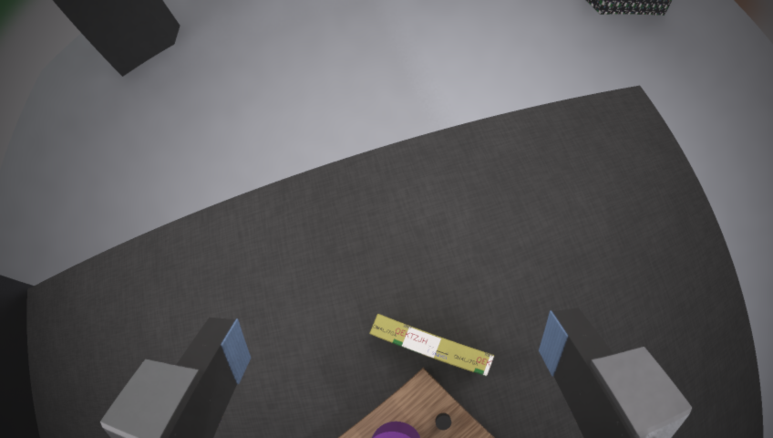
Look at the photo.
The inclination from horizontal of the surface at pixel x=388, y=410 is 0 degrees.
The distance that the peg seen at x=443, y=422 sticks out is 10 mm.
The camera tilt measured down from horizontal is 69 degrees.
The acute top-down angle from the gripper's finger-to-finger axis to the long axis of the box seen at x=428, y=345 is 23 degrees.
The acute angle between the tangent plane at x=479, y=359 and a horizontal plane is 0 degrees.
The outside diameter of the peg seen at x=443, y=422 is 13 mm.
